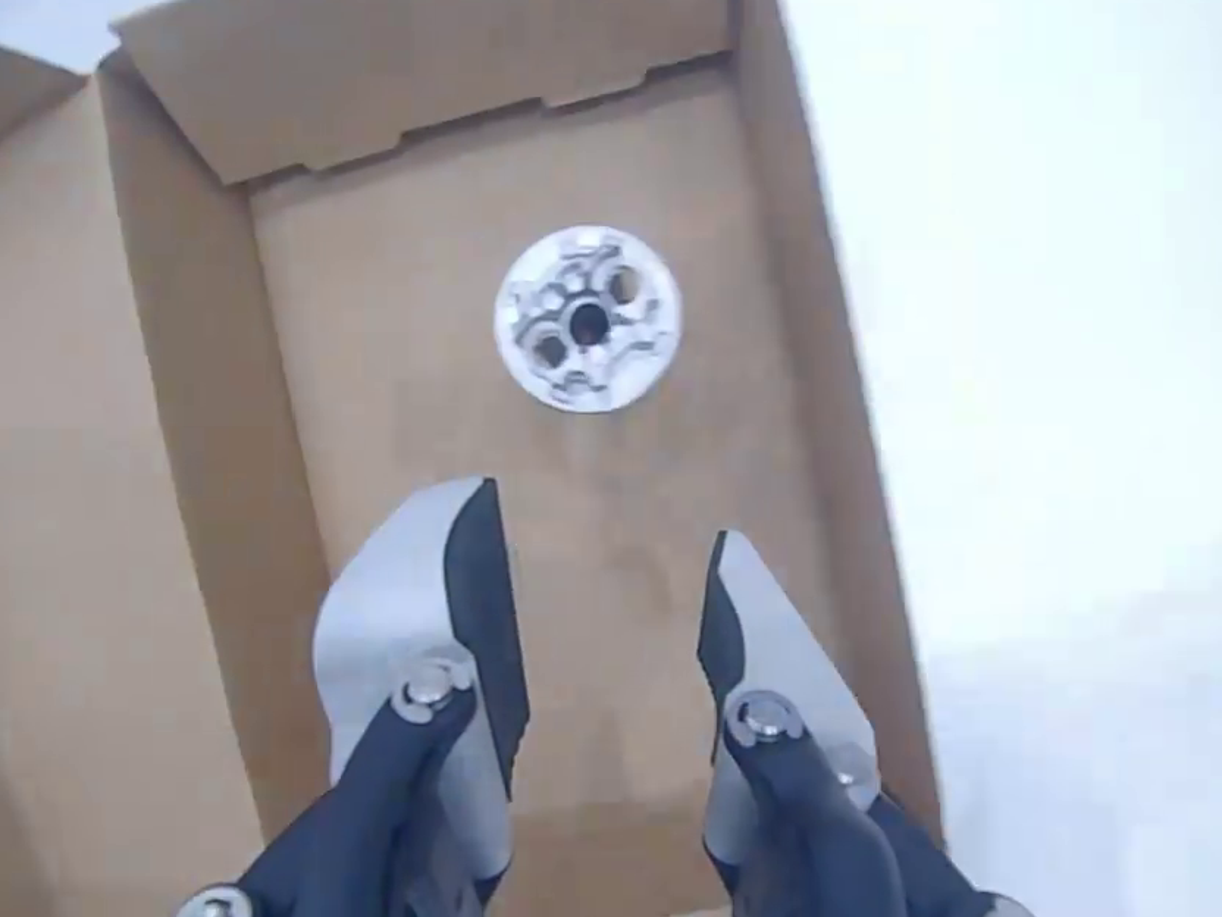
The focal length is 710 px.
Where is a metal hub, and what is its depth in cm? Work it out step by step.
Position in the image: (585, 319)
Endpoints: (587, 225), (587, 412)
Size in pixels = 412 - 225 = 187 px
Actual size: about 6.6 cm
Distance = focal length * actual size / size in pixels = 710 * 6.6 / 187 = 25.1 cm
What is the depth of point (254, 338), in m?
0.275
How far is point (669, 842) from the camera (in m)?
0.270
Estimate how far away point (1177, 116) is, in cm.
24.2
